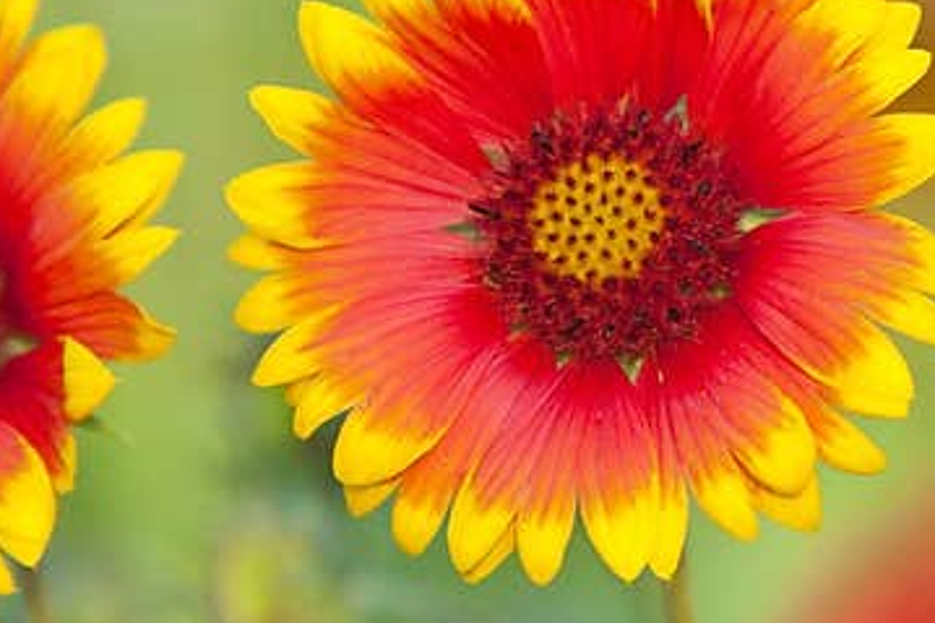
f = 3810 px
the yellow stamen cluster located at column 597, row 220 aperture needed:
0.01 metres
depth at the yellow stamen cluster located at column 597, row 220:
0.30 metres
